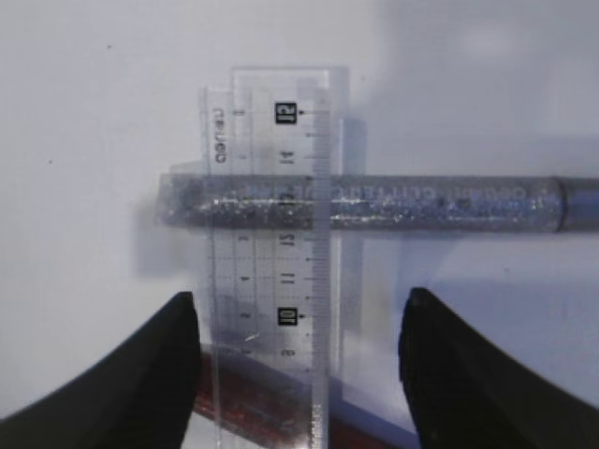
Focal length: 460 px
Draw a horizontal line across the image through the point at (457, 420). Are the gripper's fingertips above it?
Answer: yes
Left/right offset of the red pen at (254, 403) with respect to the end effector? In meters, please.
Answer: left by 0.012 m
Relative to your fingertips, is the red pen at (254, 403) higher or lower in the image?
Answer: lower
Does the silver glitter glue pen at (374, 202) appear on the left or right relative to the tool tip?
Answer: right
